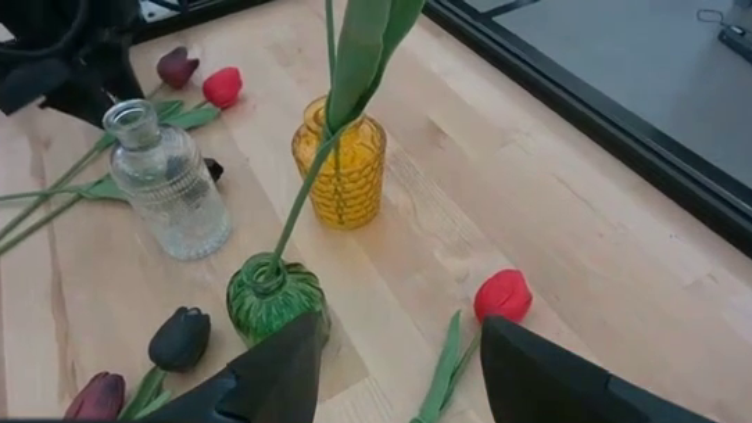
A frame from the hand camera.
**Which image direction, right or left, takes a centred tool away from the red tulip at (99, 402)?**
right

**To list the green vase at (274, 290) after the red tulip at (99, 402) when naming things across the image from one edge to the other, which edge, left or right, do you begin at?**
left

